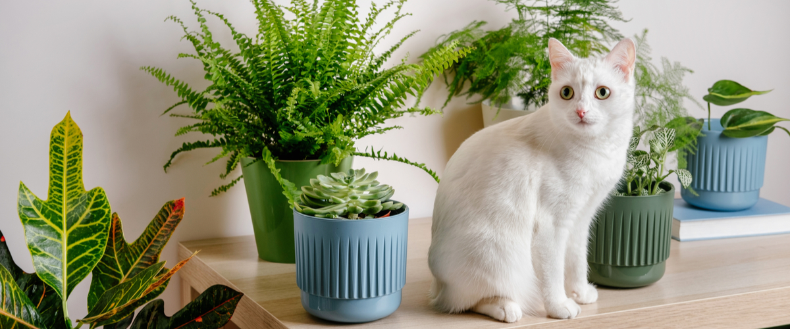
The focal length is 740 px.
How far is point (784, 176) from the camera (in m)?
1.688
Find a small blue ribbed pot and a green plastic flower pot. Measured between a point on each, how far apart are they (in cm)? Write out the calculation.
Small blue ribbed pot: pixel (351, 266), depth ≈ 84.0 cm
Green plastic flower pot: pixel (277, 203), depth ≈ 106.4 cm
Difference in the image plane ≈ 13.3 cm
Depth difference = 106.4 − 84.0 = 22.4 cm
Total distance = √(difference in the image plane² + depth difference²) = √(13.3² + 22.4²) = 26.1 cm
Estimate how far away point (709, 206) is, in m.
1.327
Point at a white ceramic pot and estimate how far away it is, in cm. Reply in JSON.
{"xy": [504, 111], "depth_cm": 126.2}
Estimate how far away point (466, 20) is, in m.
1.355
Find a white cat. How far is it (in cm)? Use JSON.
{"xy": [532, 195], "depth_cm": 89.1}
